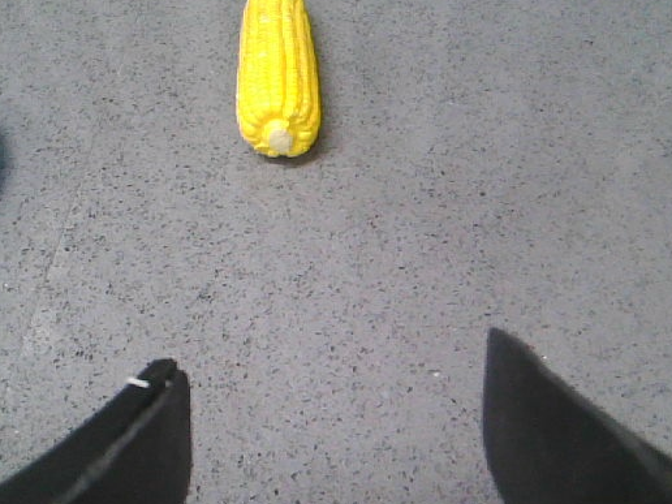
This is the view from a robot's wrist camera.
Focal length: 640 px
d(the point at [442, 373], the corn at [276, 63]) = 20.1 cm
the corn at [276, 63] distance from viewpoint = 37.5 cm
farther from camera (the point at [442, 373] vs the point at [196, 225]) = The point at [196, 225]
